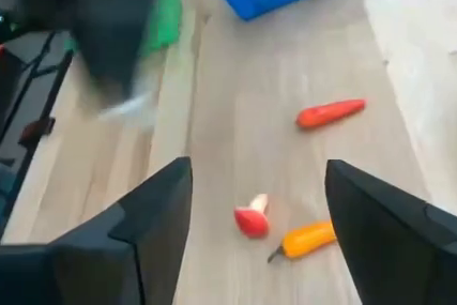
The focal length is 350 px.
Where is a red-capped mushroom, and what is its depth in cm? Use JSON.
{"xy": [249, 215], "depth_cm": 24.7}
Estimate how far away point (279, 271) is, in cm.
23.8
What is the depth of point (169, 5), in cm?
42.9
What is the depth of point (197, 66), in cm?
40.0
